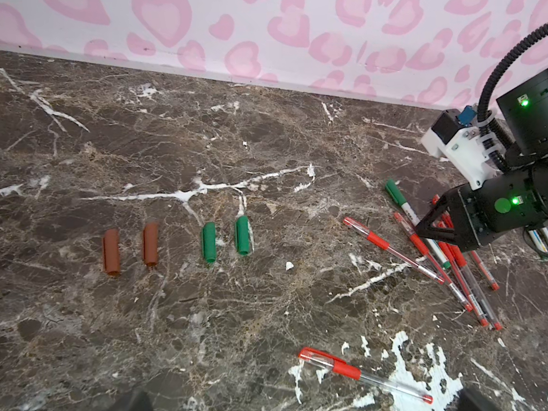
### How much distance separates the camera from the surface at [385, 324]?
[A] 213 millimetres [B] 354 millimetres [C] 979 millimetres [D] 588 millimetres
[B]

### Work out how far the table at pixel [52, 334] is from the camera's viewpoint.
[A] 283 millimetres [B] 582 millimetres [C] 1198 millimetres [D] 2464 millimetres
[A]

### Estimate the distance from the camera to the surface at [248, 365].
[A] 302 millimetres [B] 515 millimetres
[A]

### Compared with the surface at [468, 241], is the surface at [98, 389] closer to the camera?
[A] Yes [B] No
[A]

### Can you tell how far the surface at [352, 408] is from the camera?
[A] 1533 millimetres [B] 516 millimetres [C] 890 millimetres [D] 300 millimetres
[D]

### I'd like the distance from the camera to the surface at [325, 229].
[A] 814 millimetres [B] 404 millimetres
[B]

### From where this photo was taken, how far away is the surface at [424, 81]?
[A] 412 millimetres [B] 602 millimetres
[B]

### What's the 3D distance the table at pixel [52, 334] to the surface at [424, 81]?
[A] 656 millimetres [B] 1028 millimetres
[A]

